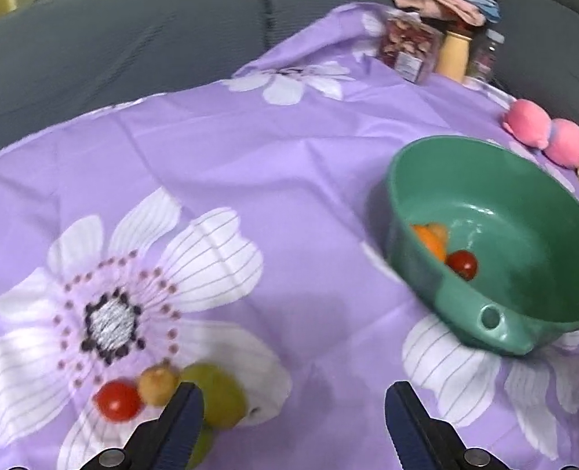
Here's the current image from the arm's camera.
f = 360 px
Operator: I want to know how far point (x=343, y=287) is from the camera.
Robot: 241 millimetres
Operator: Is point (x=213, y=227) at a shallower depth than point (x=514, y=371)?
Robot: No
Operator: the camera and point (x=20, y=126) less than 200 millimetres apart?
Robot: No
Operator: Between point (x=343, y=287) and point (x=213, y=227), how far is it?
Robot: 104 millimetres
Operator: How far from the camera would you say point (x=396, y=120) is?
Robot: 418 millimetres
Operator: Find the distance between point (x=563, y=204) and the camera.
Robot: 264 millimetres
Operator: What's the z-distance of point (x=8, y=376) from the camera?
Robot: 169 millimetres
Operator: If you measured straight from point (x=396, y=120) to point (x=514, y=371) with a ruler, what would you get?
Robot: 325 millimetres
